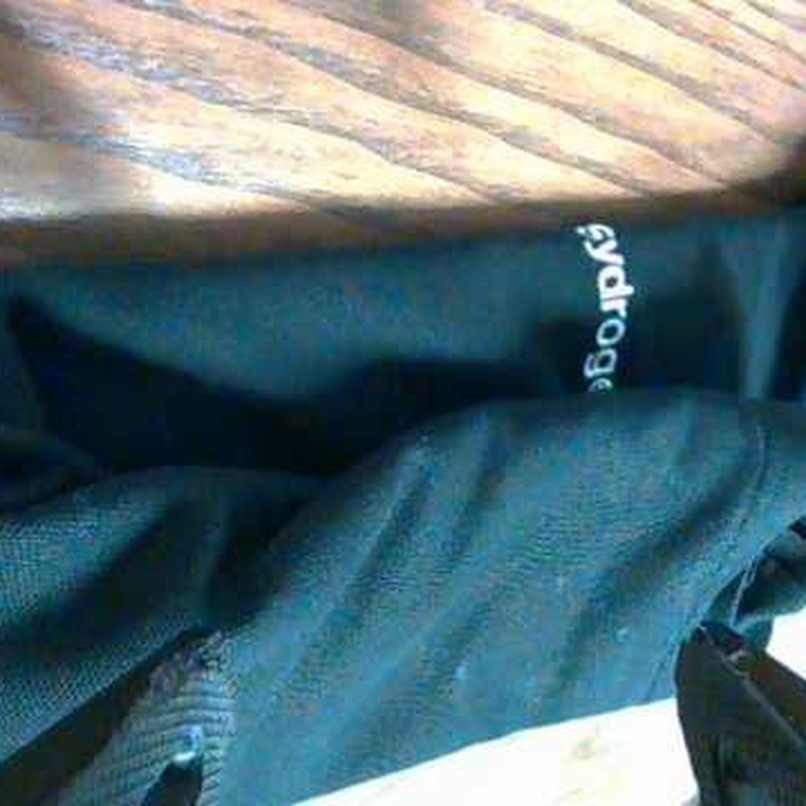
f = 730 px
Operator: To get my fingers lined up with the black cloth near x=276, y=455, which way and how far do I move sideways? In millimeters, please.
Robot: left: 39 millimetres
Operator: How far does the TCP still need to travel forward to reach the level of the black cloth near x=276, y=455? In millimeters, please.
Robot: 68 millimetres
